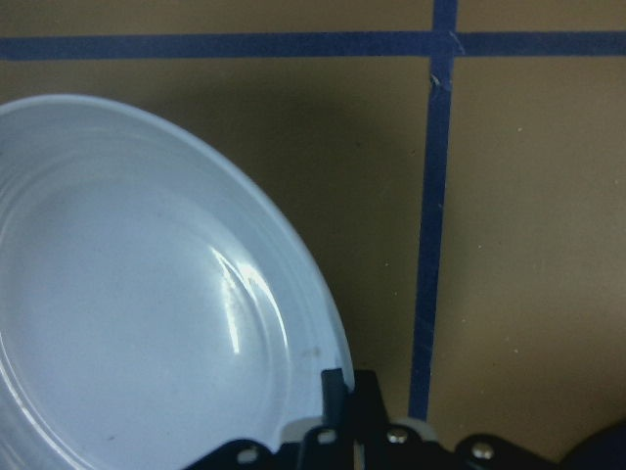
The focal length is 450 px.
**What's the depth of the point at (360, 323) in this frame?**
From where the picture was taken, the point at (360, 323) is about 22.3 cm away.

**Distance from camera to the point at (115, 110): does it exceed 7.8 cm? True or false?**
true

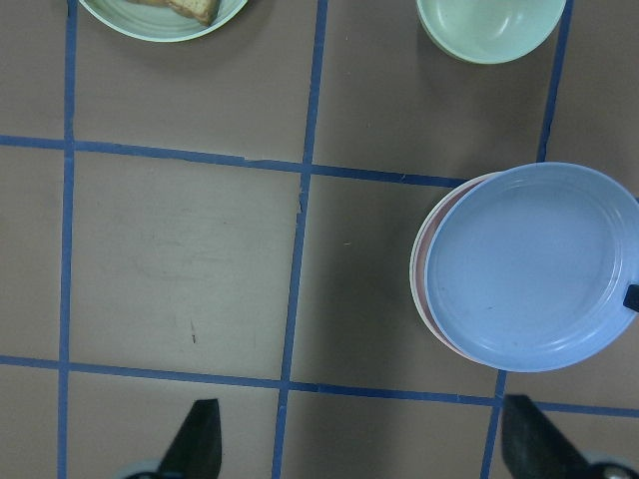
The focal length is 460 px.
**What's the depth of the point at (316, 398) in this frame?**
From where the picture was taken, the point at (316, 398) is about 51.9 cm away.

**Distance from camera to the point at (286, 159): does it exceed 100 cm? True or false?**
false

